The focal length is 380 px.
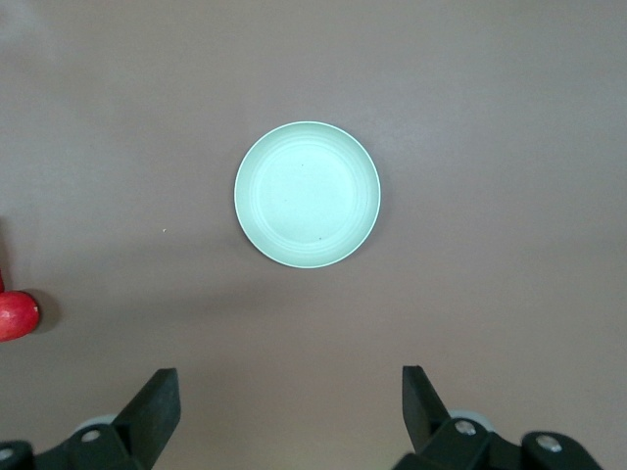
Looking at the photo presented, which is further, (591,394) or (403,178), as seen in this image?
(591,394)

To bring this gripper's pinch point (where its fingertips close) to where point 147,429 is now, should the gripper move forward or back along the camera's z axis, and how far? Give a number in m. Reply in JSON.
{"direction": "back", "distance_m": 0.043}

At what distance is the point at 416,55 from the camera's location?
1.902 feet

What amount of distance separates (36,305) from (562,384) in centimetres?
91.1

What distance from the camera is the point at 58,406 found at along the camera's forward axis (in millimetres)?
652

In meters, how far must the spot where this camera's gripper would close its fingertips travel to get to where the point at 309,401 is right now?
0.545

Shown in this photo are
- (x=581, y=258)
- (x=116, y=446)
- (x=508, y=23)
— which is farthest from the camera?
(x=581, y=258)

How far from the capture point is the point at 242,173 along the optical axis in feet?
1.924

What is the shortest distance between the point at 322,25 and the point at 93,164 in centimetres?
41.8

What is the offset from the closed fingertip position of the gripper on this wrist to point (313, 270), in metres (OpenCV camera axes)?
(0.006, -0.003, 0.461)

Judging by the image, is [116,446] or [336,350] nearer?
[116,446]

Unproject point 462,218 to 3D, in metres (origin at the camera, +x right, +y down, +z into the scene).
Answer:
(0.240, -0.029, 0.617)

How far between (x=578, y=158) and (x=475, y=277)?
252mm

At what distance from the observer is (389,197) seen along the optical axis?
0.610m

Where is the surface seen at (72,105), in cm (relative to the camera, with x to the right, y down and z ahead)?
(-37.7, -20.4, 58.3)

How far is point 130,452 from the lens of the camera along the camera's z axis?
11.1 cm

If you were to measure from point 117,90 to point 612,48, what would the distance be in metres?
0.768

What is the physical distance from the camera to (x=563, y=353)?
653mm

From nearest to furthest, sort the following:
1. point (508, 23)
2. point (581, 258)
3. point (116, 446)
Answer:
point (116, 446) → point (508, 23) → point (581, 258)

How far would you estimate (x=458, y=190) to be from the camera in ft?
2.002

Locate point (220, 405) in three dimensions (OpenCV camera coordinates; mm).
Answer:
(-165, 295, 656)

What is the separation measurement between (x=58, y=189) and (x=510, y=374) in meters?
0.818

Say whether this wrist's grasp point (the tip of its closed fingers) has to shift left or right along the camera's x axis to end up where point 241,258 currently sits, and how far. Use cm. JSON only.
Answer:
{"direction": "left", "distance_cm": 11.1}

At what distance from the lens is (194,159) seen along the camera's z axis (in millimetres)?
597

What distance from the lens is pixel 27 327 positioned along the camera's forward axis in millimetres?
592

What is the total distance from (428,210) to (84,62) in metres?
0.582
